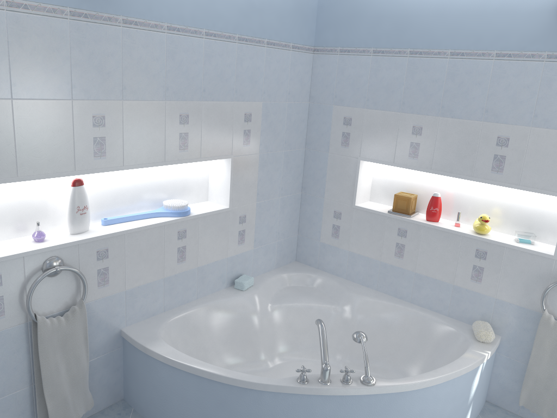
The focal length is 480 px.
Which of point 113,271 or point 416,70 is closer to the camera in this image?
point 113,271

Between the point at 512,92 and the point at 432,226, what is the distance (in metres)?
0.90

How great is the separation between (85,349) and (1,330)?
0.42 metres

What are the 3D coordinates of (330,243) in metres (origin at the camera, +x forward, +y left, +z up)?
(3.54, -0.38, -0.25)

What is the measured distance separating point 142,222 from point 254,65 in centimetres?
117

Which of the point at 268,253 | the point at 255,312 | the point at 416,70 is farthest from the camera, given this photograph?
the point at 268,253

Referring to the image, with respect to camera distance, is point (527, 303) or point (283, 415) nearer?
point (283, 415)

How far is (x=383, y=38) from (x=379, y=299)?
1.68 meters

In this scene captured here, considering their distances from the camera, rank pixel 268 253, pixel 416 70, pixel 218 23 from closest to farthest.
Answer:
pixel 218 23, pixel 416 70, pixel 268 253

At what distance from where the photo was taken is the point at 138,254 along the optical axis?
2606 millimetres

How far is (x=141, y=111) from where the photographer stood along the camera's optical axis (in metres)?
2.42

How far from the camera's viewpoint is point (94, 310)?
2.47 meters

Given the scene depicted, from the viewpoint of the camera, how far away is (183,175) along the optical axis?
2968mm

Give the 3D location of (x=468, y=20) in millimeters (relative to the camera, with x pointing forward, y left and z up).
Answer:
(2690, -1060, 1051)

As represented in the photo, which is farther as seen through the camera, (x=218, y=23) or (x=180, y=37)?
(x=218, y=23)

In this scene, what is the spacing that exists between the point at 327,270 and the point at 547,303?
57.5 inches

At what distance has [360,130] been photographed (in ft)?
10.6

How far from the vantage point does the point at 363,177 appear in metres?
3.35

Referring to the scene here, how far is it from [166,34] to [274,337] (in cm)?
197

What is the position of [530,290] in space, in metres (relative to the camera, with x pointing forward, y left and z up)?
(2.71, -1.41, -0.46)

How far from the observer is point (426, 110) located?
2.92m

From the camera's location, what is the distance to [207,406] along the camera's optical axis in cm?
237

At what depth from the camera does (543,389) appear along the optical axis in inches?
106
